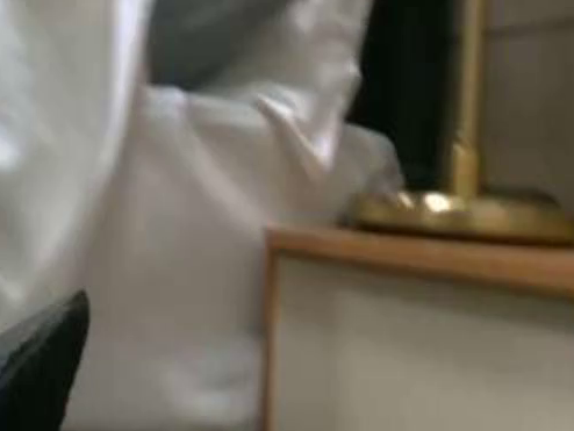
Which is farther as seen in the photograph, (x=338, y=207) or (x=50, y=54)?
(x=338, y=207)

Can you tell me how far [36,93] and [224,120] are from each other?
215 mm

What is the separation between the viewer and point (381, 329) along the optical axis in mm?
464

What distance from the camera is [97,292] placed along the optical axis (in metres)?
0.453

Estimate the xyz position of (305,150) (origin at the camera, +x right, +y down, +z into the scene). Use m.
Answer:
(0.018, -0.047, 0.575)

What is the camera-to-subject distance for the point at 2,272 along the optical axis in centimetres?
34.5

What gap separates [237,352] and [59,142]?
10.18 inches

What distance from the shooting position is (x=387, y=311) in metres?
0.462

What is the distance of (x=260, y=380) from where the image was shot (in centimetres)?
57.3

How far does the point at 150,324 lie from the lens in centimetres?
49.2

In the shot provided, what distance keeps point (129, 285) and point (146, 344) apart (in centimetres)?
4.5

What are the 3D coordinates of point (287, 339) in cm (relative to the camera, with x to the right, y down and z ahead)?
(0.0, 9.2, 54.9)

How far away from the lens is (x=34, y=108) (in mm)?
354

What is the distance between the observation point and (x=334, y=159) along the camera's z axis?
61.5 centimetres

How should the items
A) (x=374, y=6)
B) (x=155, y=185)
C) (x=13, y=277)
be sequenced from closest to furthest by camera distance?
(x=13, y=277), (x=155, y=185), (x=374, y=6)

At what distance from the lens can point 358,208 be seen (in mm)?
577

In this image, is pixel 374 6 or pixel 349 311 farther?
pixel 374 6

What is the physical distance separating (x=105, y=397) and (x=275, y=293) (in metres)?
0.181

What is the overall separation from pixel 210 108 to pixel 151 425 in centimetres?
22.7

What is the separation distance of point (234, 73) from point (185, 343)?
0.221 metres

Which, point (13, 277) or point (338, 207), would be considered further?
point (338, 207)

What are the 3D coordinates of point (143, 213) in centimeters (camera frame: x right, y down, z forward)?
(-12.2, -0.1, 48.2)

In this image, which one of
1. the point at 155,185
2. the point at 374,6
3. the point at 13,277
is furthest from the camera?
the point at 374,6
